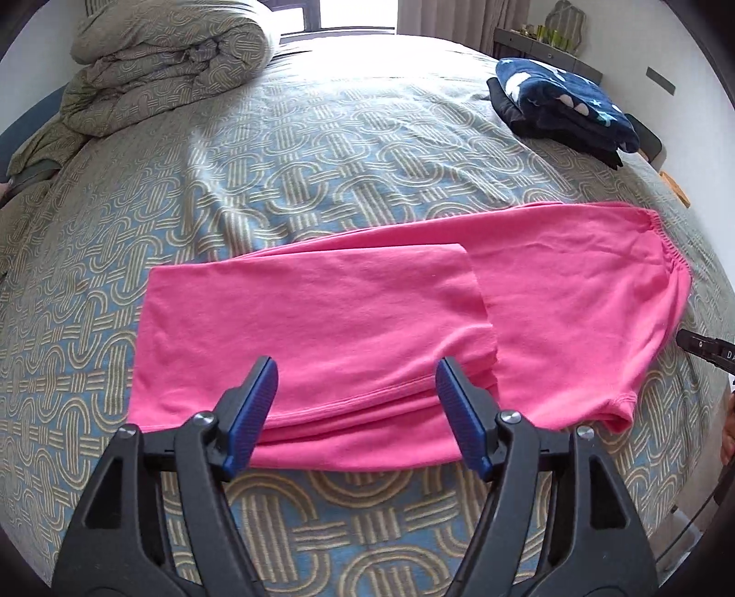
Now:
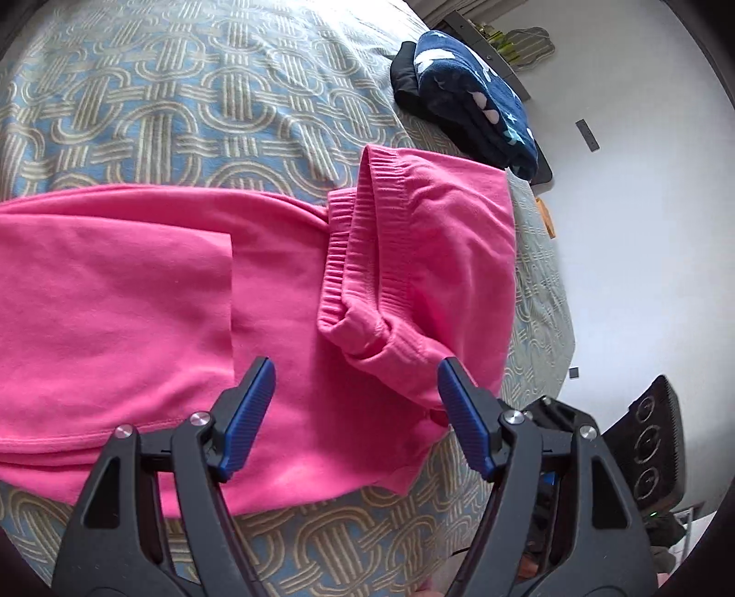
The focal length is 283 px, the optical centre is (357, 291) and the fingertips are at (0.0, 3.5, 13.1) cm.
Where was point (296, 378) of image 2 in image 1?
[531, 333]
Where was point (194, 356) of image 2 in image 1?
[460, 320]
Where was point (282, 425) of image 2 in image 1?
[526, 371]
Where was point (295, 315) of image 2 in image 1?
[518, 290]
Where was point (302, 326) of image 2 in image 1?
[525, 296]
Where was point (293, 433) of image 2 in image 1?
[536, 377]
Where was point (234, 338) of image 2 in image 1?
[483, 310]
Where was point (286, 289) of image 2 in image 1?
[505, 274]
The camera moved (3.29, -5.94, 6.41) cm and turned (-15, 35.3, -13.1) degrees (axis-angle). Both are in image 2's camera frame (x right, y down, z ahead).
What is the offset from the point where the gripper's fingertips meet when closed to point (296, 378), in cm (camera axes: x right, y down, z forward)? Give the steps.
Same point in image 1: (531, 333)
Lens distortion: too large to triangulate
Depth by eye ≈ 15.8 cm
Right of the camera ≈ -3.6 cm
Down from the camera ≈ 5.1 cm
Offset = (right, down, depth) - fingertips = (-3.6, 5.1, 15.8) - (0.0, 3.5, 13.1) = (-3.6, 1.6, 2.7) cm
Between the fingers? no
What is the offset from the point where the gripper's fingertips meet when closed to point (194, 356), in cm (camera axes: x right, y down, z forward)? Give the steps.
Same point in image 1: (460, 320)
Lens distortion: significant, but it mostly cancels in the depth
With the camera's turn undone = (460, 320) rotated by (15, -35.3, 13.1) degrees = (280, 246)
Disparity in y = 246 - 356 = -110 px
Pixels from centre = 246 - 291 = -45 px
Depth = (focal length * move down - pixels from centre * move ahead) / disparity = (283 * (-5.94) - (-45) * 6.41) / (-110) = (-1681.02 - (-288.45)) / (-110) = -1392.57 / (-110) = 12.7 cm
Right of the camera ≈ -8.5 cm
Down from the camera ≈ 3.4 cm
Offset = (right, down, depth) - fingertips = (-8.5, 3.4, 12.7) - (0.0, 3.5, 13.1) = (-8.5, -0.1, -0.4) cm
Between the fingers? no
